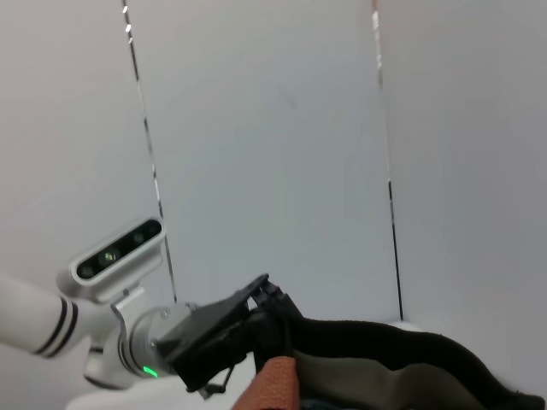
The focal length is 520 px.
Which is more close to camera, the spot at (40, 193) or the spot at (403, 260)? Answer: spot at (40, 193)
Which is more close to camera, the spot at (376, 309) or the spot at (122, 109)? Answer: spot at (122, 109)
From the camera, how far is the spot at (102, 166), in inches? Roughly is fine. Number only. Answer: 33
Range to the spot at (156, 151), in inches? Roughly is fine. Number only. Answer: 33
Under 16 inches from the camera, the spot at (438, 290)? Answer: no
